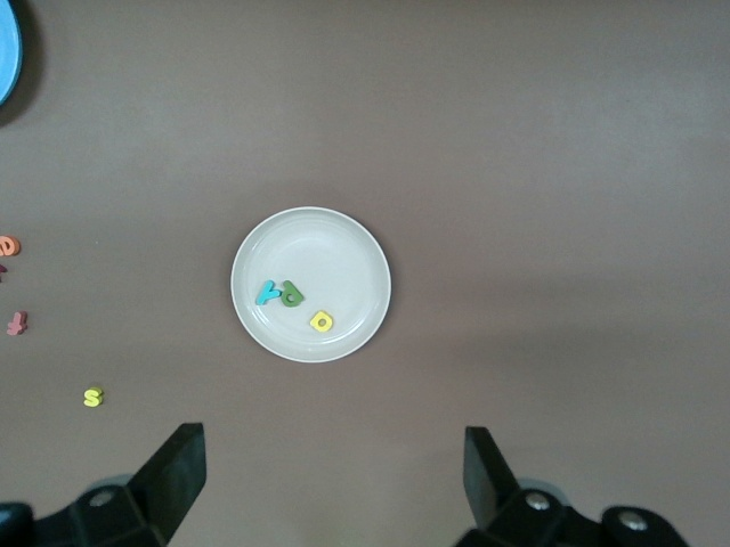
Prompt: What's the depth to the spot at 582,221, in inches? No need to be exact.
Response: 22 inches

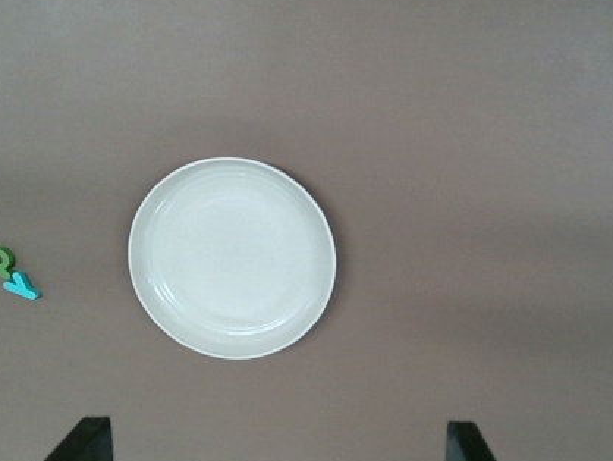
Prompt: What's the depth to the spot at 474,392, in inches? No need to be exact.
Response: 22 inches

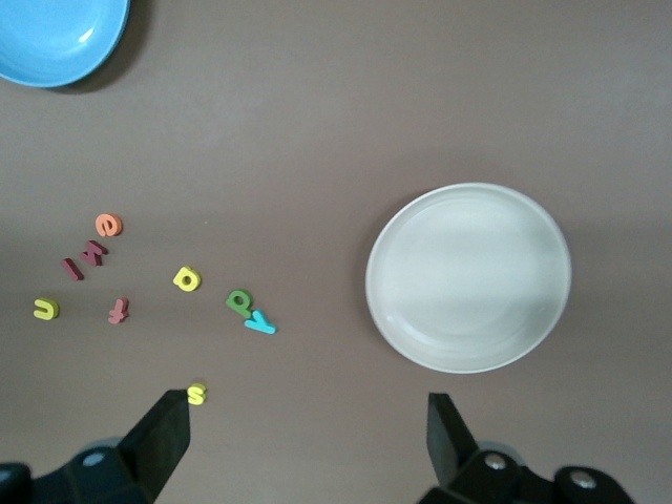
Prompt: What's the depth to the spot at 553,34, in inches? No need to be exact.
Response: 14 inches

